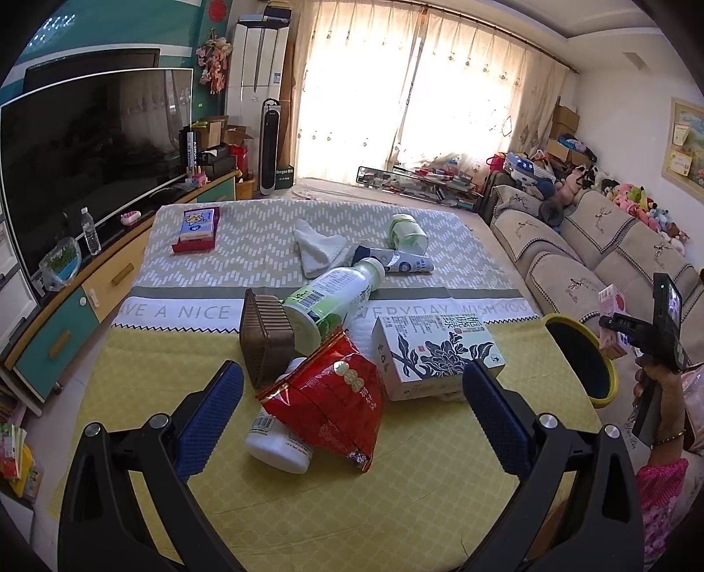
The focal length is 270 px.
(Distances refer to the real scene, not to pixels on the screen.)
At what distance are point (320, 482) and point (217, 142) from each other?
2241 mm

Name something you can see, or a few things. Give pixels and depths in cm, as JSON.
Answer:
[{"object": "white bottle", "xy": [273, 445], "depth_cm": 14.3}, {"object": "red snack bag", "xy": [338, 396], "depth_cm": 16.1}, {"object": "table", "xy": [418, 484], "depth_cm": 16.8}]

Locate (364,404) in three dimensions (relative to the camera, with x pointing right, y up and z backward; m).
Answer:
(0.010, -0.077, -0.171)

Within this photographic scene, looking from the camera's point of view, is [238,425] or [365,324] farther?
[365,324]

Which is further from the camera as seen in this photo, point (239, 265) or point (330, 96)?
point (330, 96)

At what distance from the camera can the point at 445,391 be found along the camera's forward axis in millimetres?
220

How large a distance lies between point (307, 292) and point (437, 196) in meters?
2.480

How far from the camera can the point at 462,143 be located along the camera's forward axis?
7.760 ft

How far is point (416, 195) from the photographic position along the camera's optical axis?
2410 mm

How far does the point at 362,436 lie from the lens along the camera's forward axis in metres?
0.168

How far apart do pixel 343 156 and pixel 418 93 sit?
1067 millimetres

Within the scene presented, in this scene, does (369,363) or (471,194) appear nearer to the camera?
(369,363)

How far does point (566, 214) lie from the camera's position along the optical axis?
171.9 centimetres

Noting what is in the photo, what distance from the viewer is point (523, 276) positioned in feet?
4.954

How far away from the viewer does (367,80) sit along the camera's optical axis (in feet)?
6.960

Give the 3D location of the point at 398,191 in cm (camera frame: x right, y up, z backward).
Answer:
(47.0, 94.2, -244.7)

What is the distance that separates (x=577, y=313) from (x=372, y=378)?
1.293 meters

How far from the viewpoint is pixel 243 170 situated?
6.798 ft
